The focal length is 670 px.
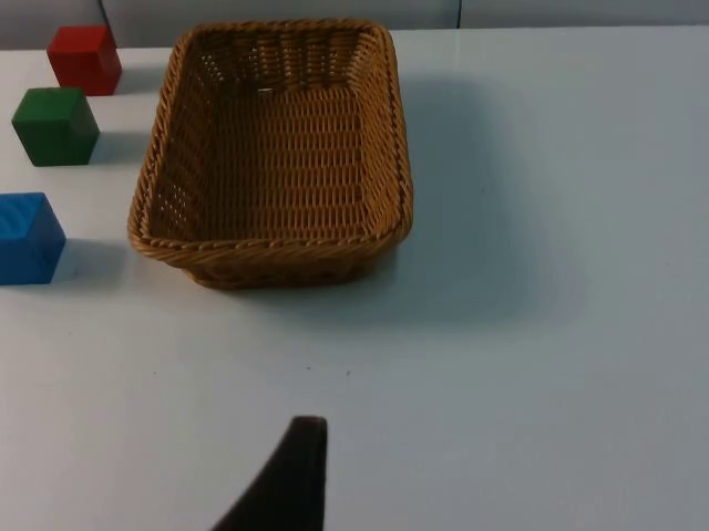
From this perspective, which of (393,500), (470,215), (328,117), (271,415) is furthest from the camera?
(328,117)

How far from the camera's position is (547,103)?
2.154 feet

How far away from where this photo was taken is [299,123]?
0.630 metres

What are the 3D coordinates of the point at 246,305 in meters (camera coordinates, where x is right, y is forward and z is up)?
(-0.079, 0.502, -0.016)

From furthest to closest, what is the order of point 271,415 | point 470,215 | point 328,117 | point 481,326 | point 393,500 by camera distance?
1. point 328,117
2. point 470,215
3. point 481,326
4. point 271,415
5. point 393,500

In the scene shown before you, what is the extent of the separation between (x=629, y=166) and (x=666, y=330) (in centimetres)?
17.9

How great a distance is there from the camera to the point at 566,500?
0.398 meters

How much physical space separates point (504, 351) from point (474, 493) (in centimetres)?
10.7

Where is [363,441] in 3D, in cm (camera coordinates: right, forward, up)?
(0.7, 42.6, -9.9)

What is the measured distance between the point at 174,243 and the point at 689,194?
41.7 cm

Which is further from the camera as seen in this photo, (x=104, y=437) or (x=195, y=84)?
(x=195, y=84)

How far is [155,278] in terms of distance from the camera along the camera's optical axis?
1.713 ft

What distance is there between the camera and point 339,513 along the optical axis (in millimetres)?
396

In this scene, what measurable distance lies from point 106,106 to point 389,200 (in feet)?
1.137

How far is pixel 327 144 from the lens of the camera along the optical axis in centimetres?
60.8

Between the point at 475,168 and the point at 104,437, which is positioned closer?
the point at 104,437

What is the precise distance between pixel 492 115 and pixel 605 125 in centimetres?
10.3

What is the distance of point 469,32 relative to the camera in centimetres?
74.7

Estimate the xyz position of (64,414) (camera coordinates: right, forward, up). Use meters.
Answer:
(-0.188, 0.446, -0.085)

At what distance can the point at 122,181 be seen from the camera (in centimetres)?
59.8

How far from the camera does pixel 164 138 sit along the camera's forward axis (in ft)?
1.714

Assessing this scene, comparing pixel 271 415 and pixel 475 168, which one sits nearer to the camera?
pixel 271 415

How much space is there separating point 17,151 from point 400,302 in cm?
39.4
